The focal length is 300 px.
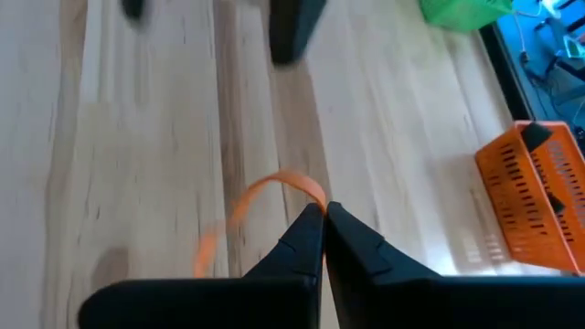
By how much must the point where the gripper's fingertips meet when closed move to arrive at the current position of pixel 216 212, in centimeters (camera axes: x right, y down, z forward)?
(-6.5, 1.4, 9.0)

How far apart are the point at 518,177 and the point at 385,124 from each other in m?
0.146

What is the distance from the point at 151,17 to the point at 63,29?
5.8cm

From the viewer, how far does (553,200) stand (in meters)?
0.290

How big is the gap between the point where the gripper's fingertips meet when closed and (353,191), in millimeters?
149

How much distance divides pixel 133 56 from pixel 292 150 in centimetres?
13.4

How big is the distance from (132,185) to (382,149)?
0.211 m

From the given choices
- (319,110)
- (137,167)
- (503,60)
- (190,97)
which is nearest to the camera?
(137,167)

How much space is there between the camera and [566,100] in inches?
99.63

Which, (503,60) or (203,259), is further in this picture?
(503,60)

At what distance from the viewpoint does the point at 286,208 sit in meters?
0.222

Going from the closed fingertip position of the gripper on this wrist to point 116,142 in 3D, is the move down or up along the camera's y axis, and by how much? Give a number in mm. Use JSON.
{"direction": "up", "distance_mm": 33}

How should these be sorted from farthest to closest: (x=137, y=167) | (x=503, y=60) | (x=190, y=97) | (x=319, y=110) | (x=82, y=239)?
1. (x=503, y=60)
2. (x=319, y=110)
3. (x=190, y=97)
4. (x=137, y=167)
5. (x=82, y=239)

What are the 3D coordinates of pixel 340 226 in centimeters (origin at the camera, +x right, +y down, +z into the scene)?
(1.2, 1.7, 8.3)

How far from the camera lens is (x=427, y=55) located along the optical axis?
0.373 metres

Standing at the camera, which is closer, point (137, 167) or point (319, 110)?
point (137, 167)

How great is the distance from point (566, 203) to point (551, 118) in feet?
8.968

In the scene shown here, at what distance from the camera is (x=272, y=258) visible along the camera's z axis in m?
0.065

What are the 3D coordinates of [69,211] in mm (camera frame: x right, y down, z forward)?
(-128, 26, 165)

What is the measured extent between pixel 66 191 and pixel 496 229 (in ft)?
1.256

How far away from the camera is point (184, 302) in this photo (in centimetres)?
3.4

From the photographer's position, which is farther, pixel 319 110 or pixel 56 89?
pixel 319 110

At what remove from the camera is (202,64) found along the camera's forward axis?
0.232 metres

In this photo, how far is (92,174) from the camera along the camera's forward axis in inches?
6.89

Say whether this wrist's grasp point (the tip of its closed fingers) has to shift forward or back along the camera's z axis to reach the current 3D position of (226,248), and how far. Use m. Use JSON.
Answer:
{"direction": "forward", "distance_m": 0.085}

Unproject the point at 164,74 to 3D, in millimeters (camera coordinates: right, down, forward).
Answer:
(-97, -66, 215)

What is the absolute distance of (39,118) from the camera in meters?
0.173
